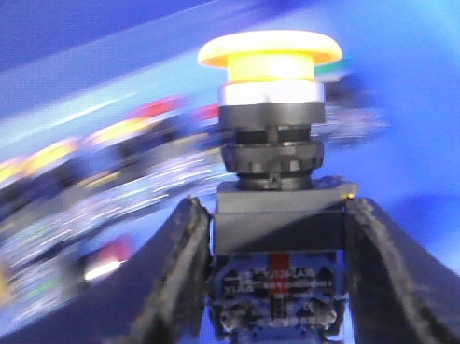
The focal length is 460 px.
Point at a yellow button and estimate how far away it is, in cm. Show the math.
Position in the image: (256, 56)
Endpoints: (198, 57), (340, 53)
Apparent size = √((340 - 198)² + (57 - 53)²) = 142 px
Actual size ≈ 3.8 cm
Depth = focal length × actual size / apparent size = 460 × 3.8 / 142 = 12.3 cm
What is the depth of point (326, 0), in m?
0.356
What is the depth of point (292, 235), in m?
0.110
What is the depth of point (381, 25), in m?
0.306
